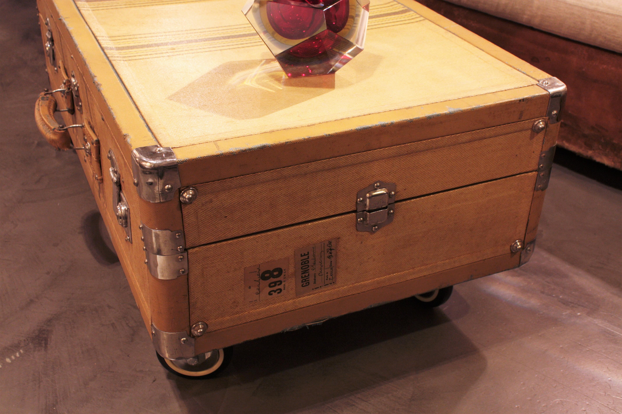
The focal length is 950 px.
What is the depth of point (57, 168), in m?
1.45
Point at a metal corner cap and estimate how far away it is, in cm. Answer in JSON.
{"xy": [155, 173], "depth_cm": 85.5}
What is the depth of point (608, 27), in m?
1.33
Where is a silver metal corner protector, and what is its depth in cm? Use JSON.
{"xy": [165, 252], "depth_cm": 89.3}
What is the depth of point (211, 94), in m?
0.97
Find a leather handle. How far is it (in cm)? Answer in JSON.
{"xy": [50, 123], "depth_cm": 114.3}
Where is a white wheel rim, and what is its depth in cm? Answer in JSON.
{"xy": [198, 372], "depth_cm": 104.7}
